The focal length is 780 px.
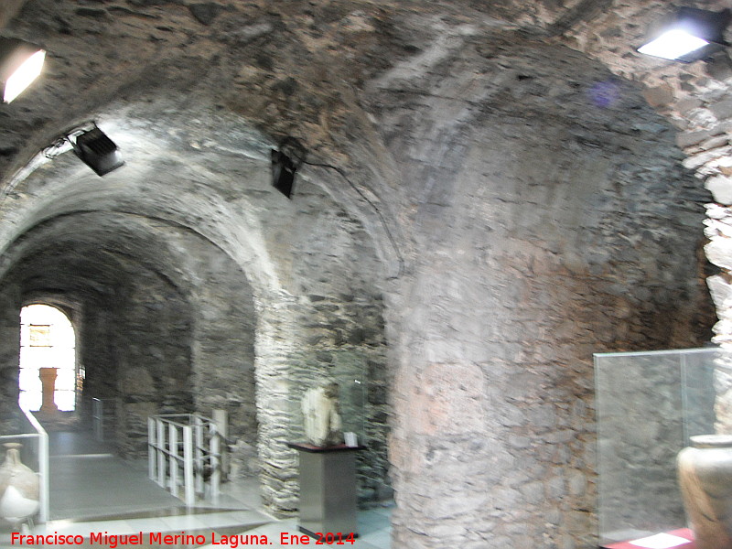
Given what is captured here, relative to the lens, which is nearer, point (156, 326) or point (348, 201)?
point (348, 201)

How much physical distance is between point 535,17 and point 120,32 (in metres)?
2.04

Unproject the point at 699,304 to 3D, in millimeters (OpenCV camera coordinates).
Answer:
(2589, 231, 6020)

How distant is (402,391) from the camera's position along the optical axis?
509 centimetres

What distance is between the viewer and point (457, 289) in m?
4.92

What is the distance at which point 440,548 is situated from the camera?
4707 millimetres

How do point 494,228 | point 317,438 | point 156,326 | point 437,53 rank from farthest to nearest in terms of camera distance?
point 156,326
point 317,438
point 494,228
point 437,53

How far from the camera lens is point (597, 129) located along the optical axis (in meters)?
4.89

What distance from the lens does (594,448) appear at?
526 centimetres

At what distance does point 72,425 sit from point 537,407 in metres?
13.9

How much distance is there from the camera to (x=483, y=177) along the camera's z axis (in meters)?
4.94

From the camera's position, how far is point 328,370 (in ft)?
25.0

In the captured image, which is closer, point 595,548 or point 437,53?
point 437,53

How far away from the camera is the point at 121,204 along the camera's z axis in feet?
27.6

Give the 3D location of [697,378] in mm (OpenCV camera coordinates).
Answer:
(1454, 455, 3400)

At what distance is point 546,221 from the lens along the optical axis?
16.9 ft

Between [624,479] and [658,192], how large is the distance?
2535mm

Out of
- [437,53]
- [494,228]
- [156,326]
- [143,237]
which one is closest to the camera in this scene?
[437,53]

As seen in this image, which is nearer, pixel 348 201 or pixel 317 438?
pixel 348 201

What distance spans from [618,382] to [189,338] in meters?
8.37

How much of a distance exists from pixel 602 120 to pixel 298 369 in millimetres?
3884

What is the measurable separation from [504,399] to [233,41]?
271 centimetres

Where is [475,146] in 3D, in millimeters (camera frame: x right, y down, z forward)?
(681, -795, 4832)
